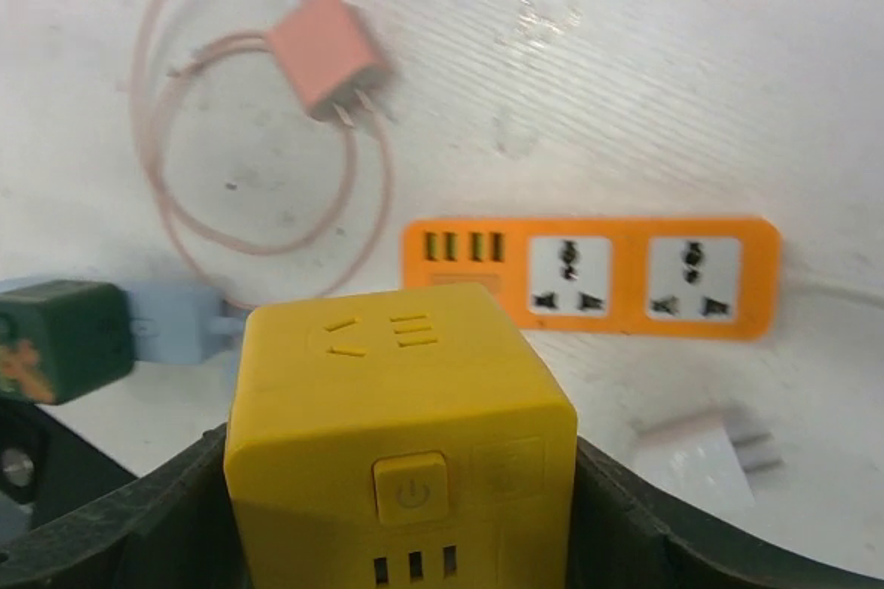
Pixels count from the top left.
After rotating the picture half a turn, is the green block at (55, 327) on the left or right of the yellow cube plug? right
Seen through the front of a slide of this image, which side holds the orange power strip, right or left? right
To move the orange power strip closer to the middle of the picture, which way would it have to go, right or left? left
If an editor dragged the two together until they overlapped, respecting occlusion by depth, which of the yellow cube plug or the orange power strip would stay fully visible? the yellow cube plug
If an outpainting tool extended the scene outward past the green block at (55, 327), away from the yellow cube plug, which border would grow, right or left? left
